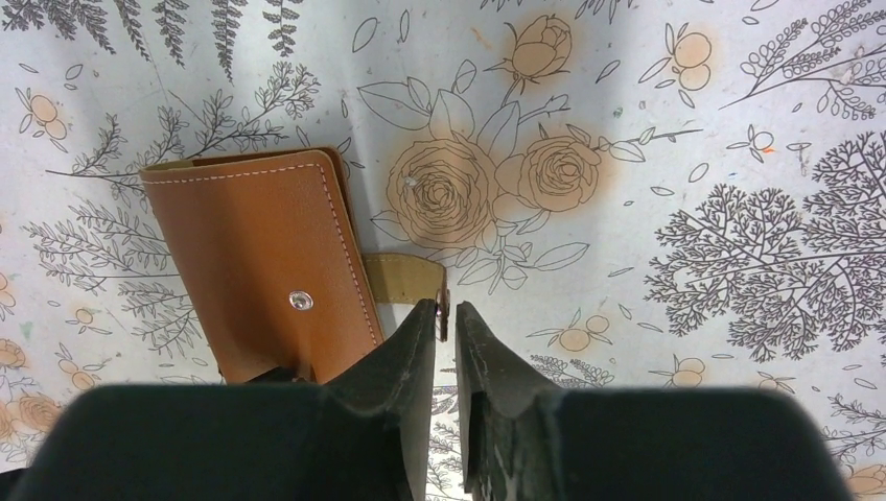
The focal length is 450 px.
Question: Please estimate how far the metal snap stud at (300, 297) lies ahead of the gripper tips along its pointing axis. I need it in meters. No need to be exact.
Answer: Approx. 0.01 m.

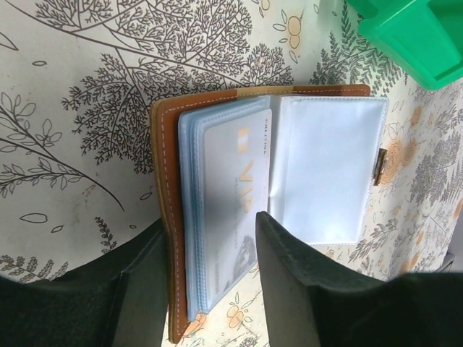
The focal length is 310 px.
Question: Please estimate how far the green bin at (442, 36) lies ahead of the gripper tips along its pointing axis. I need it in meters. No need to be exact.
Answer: Approx. 0.10 m.

